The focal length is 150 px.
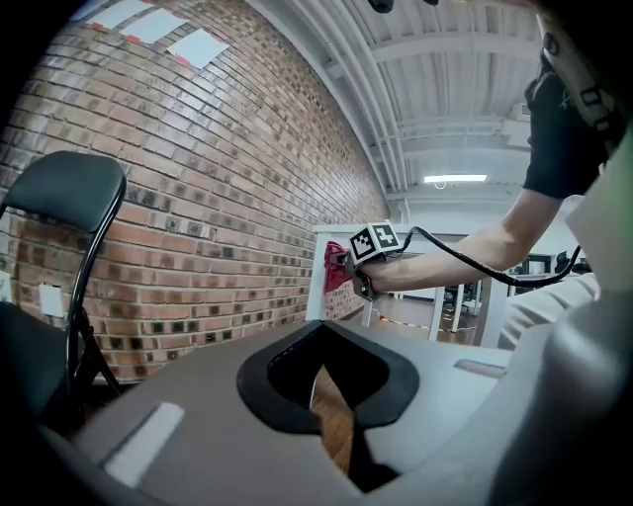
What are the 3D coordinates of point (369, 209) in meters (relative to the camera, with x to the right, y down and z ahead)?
(0.771, -0.592, 2.193)

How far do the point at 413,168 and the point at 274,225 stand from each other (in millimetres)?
3331

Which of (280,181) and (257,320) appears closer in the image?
(257,320)

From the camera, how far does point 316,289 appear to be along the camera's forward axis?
486mm

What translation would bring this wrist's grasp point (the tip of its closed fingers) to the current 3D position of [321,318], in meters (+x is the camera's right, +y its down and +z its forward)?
(0.001, 0.187, 0.365)

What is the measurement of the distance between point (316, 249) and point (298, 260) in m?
0.454

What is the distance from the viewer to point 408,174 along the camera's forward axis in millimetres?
2848

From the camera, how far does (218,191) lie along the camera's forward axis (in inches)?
20.16

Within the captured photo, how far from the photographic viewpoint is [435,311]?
0.805 meters

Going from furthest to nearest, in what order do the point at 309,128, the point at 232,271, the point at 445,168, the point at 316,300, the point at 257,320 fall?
the point at 445,168 > the point at 309,128 > the point at 257,320 > the point at 232,271 > the point at 316,300

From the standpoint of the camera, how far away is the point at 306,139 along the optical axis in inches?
36.32

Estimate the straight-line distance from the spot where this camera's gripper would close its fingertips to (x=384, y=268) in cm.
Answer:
21.9

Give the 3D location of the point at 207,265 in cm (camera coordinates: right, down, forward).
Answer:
(-43.0, 6.9, 49.5)

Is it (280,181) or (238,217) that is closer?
(238,217)

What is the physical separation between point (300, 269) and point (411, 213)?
148.73 inches

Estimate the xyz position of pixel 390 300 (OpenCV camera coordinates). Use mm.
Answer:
(1560, 1178, 3002)

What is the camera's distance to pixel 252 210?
65.3 centimetres

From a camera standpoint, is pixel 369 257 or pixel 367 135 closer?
pixel 369 257

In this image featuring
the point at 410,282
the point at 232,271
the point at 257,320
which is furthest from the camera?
the point at 257,320

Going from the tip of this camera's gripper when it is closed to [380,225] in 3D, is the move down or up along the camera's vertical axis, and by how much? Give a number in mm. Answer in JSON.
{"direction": "up", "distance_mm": 98}

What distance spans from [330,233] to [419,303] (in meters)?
3.372

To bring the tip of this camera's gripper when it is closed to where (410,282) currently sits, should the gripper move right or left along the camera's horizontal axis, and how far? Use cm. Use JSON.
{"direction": "right", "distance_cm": 16.7}

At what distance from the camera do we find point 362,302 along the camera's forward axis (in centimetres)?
214.2

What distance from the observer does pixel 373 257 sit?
299mm

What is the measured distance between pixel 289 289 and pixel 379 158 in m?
2.768

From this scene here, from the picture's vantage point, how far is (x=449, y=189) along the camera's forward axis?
2.602 metres

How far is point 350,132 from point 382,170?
1506 mm
